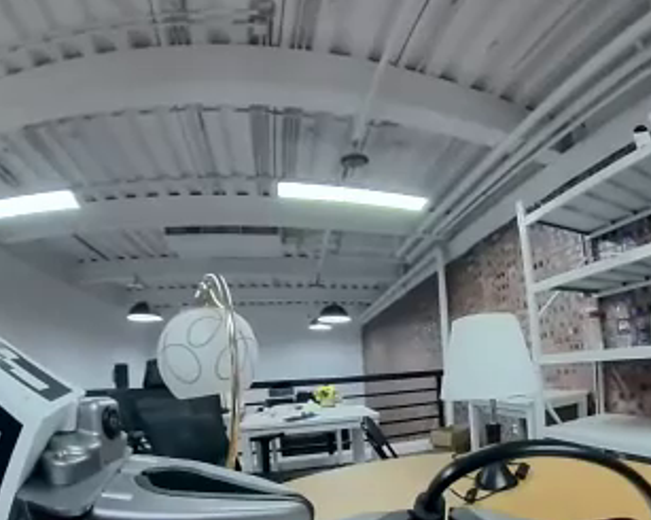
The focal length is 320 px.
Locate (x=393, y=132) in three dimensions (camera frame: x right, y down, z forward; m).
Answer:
(0.472, -0.998, 2.505)

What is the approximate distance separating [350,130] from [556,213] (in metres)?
1.68

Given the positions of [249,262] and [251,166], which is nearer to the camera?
[251,166]

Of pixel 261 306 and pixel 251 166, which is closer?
pixel 251 166

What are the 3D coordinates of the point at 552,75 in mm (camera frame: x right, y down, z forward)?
(1321, -1322, 1718)

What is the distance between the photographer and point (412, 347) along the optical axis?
4.24 meters

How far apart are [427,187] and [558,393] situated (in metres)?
2.33

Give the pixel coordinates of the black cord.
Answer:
(626, 468)

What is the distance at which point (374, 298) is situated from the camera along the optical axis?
206.64 inches

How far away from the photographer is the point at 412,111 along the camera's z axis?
187.8 cm

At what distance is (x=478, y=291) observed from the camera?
2.90 m

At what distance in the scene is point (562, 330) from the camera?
1.74 metres

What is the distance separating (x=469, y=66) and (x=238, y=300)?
4323mm

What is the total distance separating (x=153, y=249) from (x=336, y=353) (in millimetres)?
3039

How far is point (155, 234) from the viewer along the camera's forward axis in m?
4.18

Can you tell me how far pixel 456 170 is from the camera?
9.392 ft

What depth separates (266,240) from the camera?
3.89 meters

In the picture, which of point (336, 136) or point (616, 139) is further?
point (336, 136)
